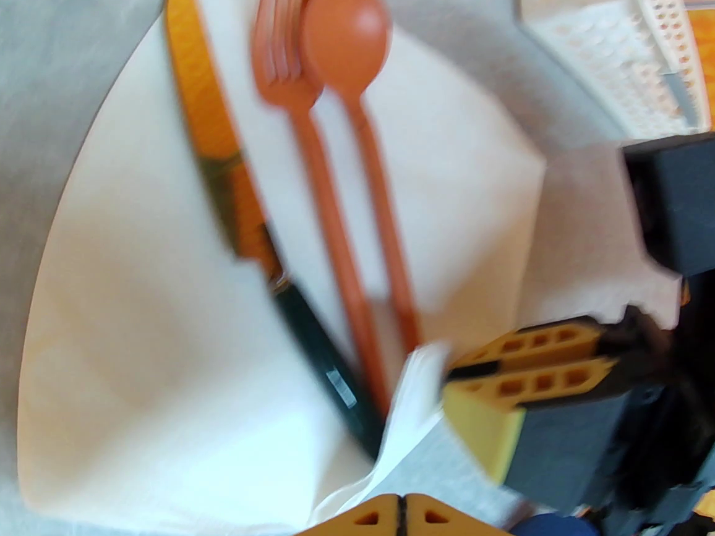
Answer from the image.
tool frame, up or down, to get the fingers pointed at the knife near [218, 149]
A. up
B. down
A
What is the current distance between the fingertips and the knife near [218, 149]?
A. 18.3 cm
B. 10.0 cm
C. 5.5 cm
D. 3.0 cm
B
